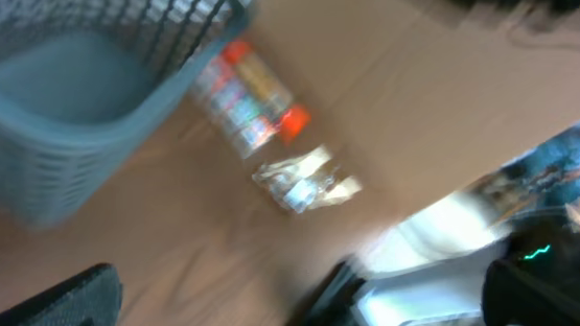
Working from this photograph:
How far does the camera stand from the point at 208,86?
73.9cm

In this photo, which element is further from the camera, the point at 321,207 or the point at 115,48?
the point at 321,207

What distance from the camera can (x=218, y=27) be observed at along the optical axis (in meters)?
0.585

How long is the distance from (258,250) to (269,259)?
2.6cm

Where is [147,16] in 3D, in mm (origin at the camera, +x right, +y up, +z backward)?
(-253, 261, -594)

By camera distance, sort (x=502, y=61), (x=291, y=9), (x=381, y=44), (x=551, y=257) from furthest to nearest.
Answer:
(x=291, y=9)
(x=381, y=44)
(x=502, y=61)
(x=551, y=257)

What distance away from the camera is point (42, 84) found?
0.532 m

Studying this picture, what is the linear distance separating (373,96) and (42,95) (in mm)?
762

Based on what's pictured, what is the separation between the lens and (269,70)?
98.6cm

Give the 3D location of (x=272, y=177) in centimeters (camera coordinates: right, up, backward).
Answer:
(-4.0, -3.1, -75.4)

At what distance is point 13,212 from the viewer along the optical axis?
1.391 feet

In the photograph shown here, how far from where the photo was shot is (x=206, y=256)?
0.564m

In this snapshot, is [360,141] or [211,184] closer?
[211,184]

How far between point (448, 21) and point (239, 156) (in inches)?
22.53

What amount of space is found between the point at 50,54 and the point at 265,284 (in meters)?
0.546

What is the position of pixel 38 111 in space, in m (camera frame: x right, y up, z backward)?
(-0.387, 0.079, -0.505)

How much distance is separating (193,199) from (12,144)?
34.9cm

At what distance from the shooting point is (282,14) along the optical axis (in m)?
1.016

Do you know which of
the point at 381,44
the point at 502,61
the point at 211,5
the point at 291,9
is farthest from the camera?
the point at 291,9

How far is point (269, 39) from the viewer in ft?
3.520

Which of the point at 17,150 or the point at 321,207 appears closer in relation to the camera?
the point at 17,150

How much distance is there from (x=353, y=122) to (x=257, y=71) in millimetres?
323

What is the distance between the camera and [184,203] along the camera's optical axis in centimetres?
59.4
